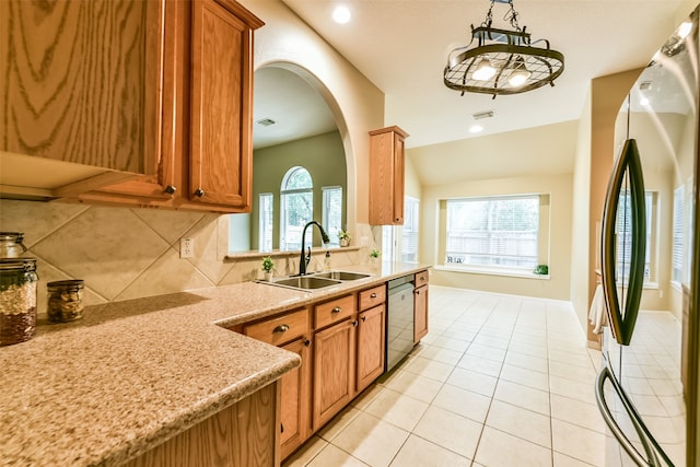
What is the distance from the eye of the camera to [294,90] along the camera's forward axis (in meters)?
3.66

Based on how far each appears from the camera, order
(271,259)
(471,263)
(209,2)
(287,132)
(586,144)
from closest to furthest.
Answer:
(209,2) < (271,259) < (586,144) < (287,132) < (471,263)

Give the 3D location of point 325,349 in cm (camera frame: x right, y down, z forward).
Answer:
(-15, 72, 170)

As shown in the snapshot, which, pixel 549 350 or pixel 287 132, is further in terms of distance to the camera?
pixel 287 132

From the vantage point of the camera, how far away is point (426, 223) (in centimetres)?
676

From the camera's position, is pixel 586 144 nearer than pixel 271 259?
No

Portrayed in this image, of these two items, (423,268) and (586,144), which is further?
(586,144)

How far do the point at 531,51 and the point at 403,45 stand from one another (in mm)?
1464

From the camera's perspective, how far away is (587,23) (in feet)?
7.84

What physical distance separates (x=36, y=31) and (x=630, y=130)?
5.95ft

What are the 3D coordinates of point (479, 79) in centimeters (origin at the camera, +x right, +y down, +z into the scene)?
(93, -110, 196)

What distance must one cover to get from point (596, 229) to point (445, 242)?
11.4 feet

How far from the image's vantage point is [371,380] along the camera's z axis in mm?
2166

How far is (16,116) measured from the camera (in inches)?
20.1

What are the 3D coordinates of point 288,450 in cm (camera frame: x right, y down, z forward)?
(-33, 117, 148)

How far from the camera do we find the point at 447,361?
110 inches

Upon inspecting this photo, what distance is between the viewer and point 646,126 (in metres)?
0.95

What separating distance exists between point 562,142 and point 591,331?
334 centimetres

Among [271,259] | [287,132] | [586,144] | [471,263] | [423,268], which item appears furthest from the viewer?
[471,263]

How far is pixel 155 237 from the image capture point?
58.6 inches

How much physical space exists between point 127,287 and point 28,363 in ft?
2.33

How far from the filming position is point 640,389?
0.88 meters

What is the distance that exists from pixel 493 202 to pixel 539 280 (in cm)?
182
